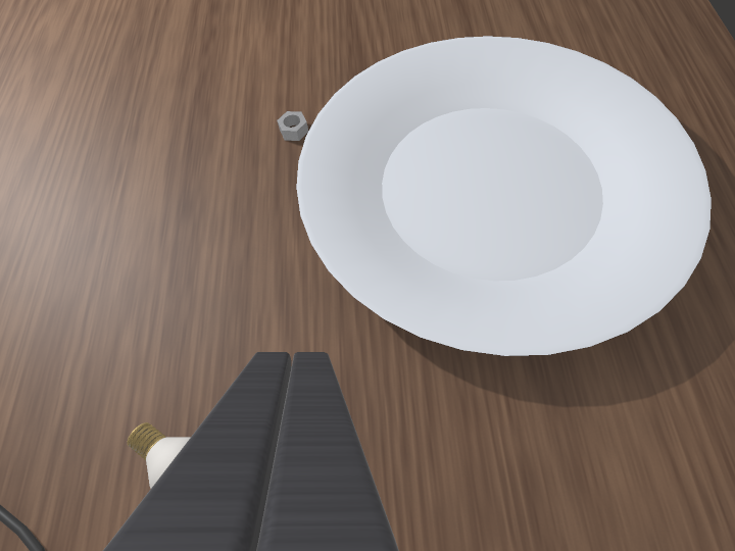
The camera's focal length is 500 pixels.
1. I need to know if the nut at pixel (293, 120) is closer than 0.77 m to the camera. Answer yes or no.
Yes
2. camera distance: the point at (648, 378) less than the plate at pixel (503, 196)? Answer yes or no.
Yes
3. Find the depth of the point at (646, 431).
The point at (646, 431) sits about 21.5 cm away.
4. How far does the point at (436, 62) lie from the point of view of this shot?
Estimated at 31.0 cm.
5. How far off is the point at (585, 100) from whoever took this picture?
29.3 cm or so.
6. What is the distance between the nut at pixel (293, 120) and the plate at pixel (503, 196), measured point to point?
It's about 13.7 cm.
